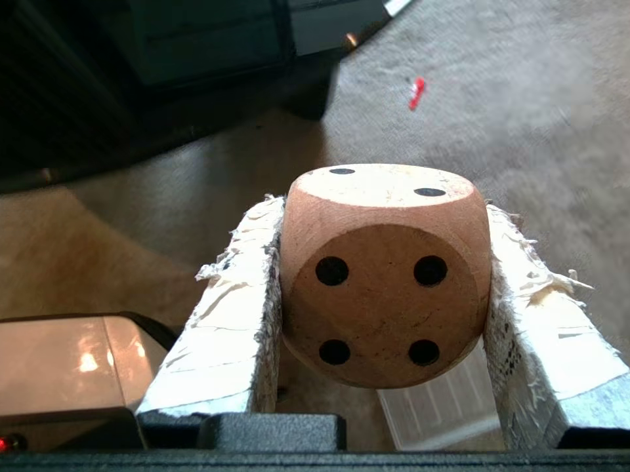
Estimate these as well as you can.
The camera sees the surface at (x=201, y=230) at a depth of 29.0 inches.
The surface at (x=188, y=228) appears at a camera distance of 29.1 inches.
The estimated depth of the surface at (x=156, y=71) from the camera is 12.0 inches.
The actual distance between the surface at (x=222, y=187) and the surface at (x=576, y=268) is close to 24.5 inches.
Of the surface at (x=384, y=422) and the surface at (x=75, y=267), the one with the larger depth is the surface at (x=75, y=267).
The surface at (x=222, y=187) has a depth from the camera of 29.8 inches.
